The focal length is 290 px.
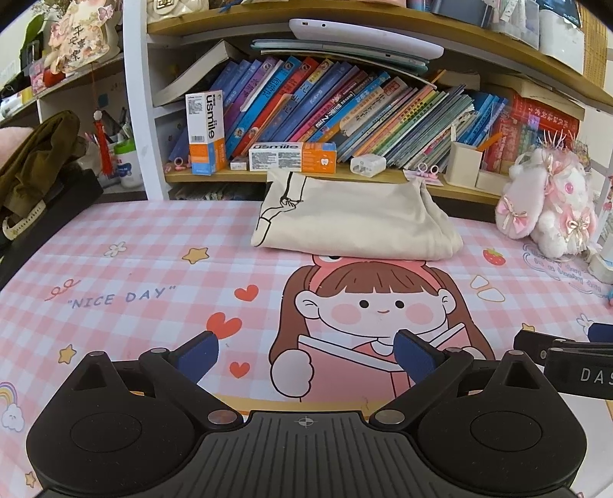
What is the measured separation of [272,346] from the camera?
0.237 m

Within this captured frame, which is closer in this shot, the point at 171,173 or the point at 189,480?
the point at 189,480

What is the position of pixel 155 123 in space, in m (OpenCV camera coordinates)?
(-0.282, -0.261, 0.434)

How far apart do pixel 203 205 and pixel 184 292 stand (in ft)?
0.709

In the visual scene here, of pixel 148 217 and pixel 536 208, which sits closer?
pixel 536 208

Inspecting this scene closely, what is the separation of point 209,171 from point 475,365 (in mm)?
471

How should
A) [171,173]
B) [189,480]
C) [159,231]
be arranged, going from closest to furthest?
1. [189,480]
2. [159,231]
3. [171,173]

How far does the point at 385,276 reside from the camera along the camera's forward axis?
1.030ft

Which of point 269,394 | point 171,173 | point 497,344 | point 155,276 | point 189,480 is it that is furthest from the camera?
point 171,173

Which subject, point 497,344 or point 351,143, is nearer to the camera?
point 497,344

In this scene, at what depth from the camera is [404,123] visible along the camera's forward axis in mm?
446

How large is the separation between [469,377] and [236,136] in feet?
1.707

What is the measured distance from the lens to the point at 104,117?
0.535 metres

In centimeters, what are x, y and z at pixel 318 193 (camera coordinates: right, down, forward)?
(1.7, -9.8, 39.5)

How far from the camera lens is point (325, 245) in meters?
0.327

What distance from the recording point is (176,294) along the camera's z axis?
284 mm

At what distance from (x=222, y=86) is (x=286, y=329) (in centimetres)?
44.5

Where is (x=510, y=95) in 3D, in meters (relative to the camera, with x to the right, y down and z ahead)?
(0.404, -0.332, 0.386)

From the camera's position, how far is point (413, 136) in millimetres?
452

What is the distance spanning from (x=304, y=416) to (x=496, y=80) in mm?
686

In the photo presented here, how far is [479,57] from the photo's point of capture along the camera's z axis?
355 mm

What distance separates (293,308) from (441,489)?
241mm

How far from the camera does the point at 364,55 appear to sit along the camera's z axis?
0.342m
